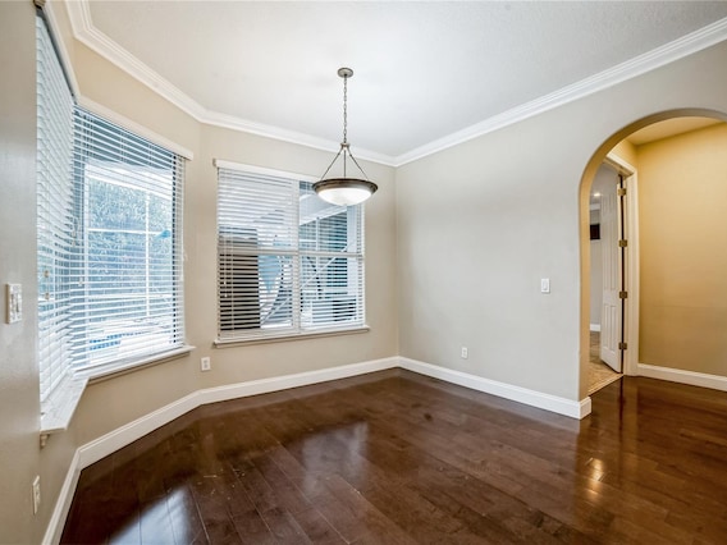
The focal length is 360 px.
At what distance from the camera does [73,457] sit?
2.25 meters

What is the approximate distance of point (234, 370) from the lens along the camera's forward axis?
12.1 feet

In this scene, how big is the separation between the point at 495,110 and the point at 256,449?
144 inches

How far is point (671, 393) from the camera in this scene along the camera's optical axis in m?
3.61

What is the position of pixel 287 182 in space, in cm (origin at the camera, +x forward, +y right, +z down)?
(405, -85, -102)

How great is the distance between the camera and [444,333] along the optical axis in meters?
4.22

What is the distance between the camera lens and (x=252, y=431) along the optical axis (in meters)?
2.93

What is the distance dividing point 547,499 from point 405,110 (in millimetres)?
3284

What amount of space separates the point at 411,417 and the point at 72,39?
366 centimetres

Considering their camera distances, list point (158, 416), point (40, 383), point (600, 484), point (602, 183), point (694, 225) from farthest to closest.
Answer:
point (602, 183)
point (694, 225)
point (158, 416)
point (600, 484)
point (40, 383)

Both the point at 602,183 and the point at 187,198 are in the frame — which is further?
the point at 602,183

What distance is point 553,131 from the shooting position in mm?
3189

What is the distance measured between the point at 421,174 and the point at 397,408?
111 inches

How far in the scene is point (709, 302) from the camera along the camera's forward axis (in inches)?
148

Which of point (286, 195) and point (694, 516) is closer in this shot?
point (694, 516)

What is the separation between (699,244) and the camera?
3.82 meters

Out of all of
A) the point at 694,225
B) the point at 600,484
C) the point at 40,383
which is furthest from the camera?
the point at 694,225

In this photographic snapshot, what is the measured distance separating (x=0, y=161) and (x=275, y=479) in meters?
2.05

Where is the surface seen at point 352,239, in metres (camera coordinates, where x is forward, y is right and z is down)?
(4.56, -0.13, -0.42)

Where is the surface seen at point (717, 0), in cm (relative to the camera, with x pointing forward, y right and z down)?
(203, 211, -162)

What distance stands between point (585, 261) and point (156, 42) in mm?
3748

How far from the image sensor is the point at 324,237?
4289mm
